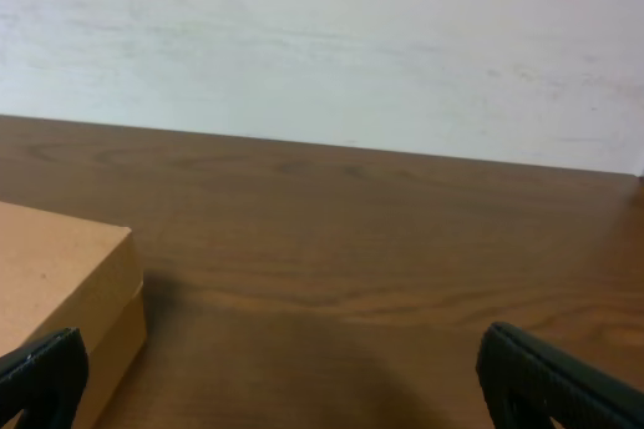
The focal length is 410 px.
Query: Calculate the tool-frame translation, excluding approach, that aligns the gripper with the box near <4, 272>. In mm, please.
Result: 137 millimetres to the left / 40 millimetres down
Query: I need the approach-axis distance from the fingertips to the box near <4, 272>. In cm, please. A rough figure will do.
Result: 10 centimetres
